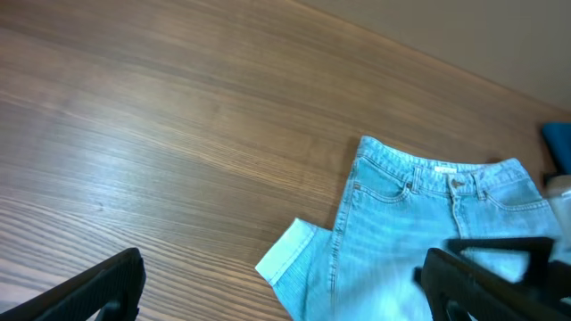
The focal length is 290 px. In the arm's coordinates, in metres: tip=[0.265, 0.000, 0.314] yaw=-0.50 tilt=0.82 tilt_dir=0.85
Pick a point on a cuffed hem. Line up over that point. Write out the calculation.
Cuffed hem: at (282, 254)
Spot straight below the gripper: (230, 263)
Offset right in the image ≈ 0.069 m
Offset up in the image ≈ 0.011 m
Image right, in the arm's axes = (cos(yaw), sin(yaw)) = (cos(-0.50), sin(-0.50)) = (0.878, -0.479)
Image up, in the arm's axes = (-sin(yaw), cos(yaw)) = (0.479, 0.878)
Move = offset right × image right + offset up × image up = 0.069 × (0.878, -0.479) + 0.011 × (0.479, 0.878) = (0.066, -0.023) m
Target = tip + move = (0.265, 0.000) + (0.066, -0.023) = (0.331, -0.023) m
Length of the move = √(0.066² + (-0.023)²) = 0.070 m
Lined up before moving (within 0.02 m)? 0.070 ≥ 0.02, so no
